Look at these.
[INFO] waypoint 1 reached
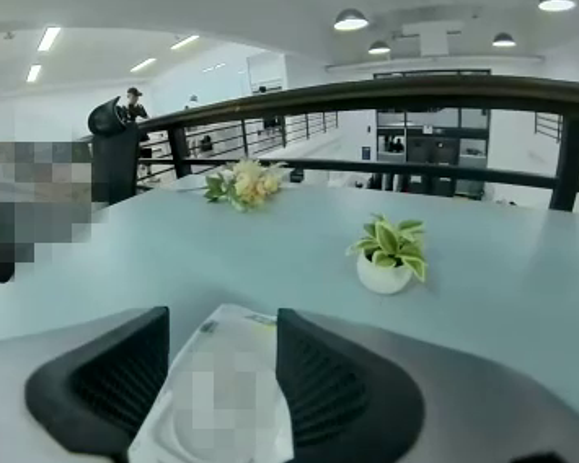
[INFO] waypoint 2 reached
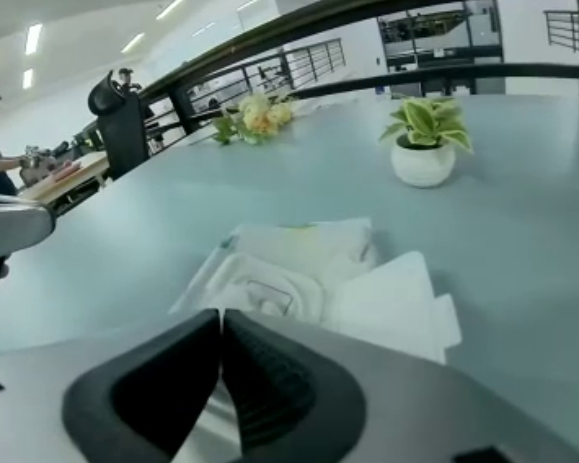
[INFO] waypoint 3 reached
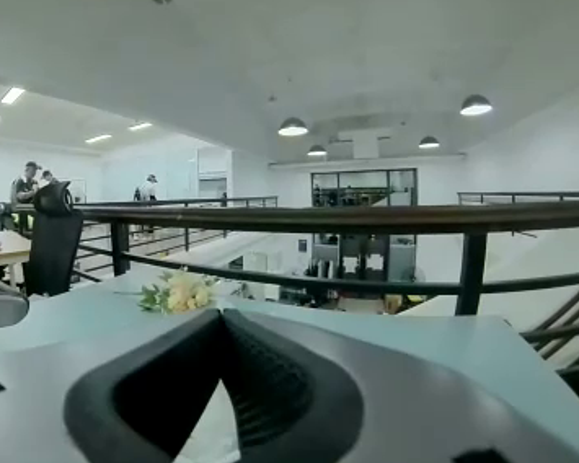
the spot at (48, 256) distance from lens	0.9 meters.
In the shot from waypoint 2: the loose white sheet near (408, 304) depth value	0.1 meters.
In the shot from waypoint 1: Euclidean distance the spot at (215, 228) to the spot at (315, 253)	0.2 meters.
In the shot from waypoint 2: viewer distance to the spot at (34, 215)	0.1 meters.
